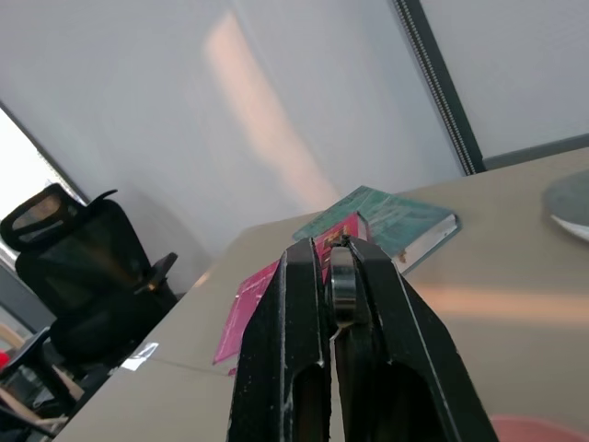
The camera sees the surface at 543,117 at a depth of 65 centimetres.
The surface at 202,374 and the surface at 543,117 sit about 73 centimetres from each other.
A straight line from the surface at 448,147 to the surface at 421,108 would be 10 centimetres long.
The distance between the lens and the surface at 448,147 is 78 centimetres.
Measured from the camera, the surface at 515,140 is 69 centimetres away.
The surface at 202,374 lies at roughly 52 centimetres from the camera.
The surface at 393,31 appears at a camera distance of 72 centimetres.
